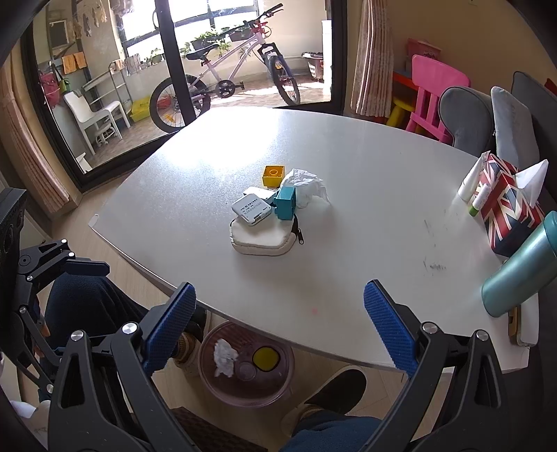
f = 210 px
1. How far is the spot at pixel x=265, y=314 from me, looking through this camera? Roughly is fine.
Around 22cm.
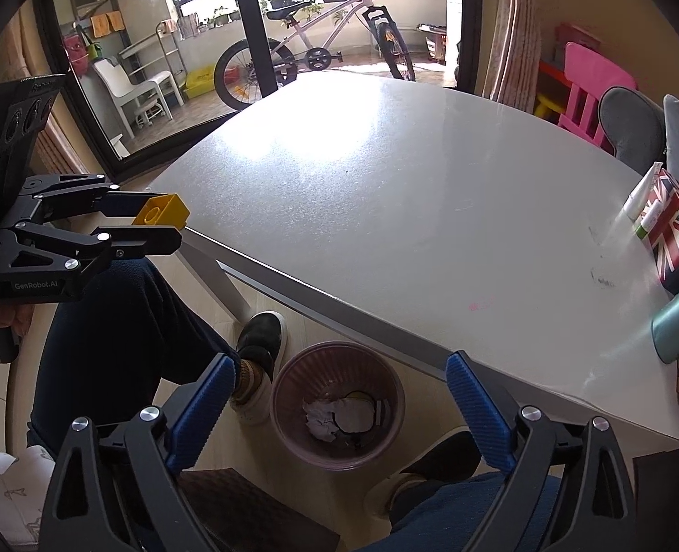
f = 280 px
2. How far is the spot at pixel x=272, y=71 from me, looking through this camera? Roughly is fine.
Around 108cm.
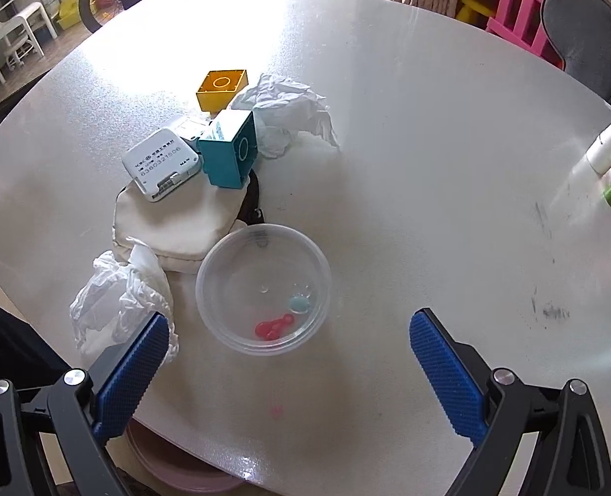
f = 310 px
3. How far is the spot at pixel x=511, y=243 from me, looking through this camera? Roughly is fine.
Around 17cm.
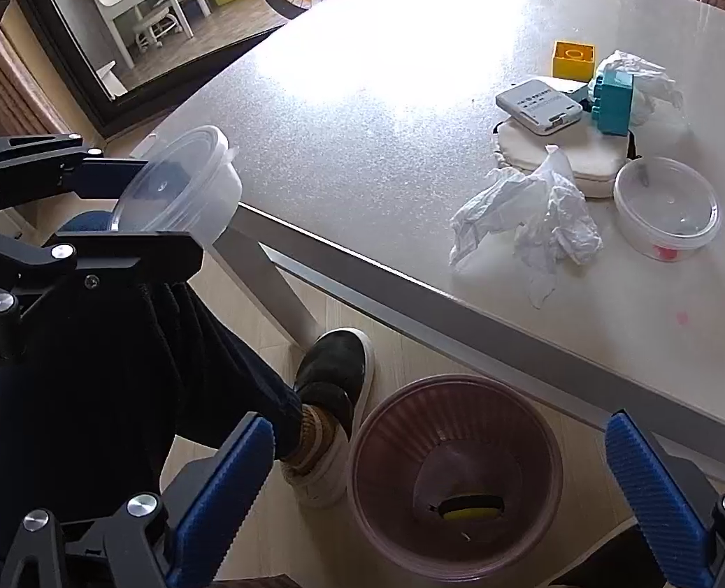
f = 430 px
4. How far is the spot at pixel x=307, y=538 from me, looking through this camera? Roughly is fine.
Around 57cm.
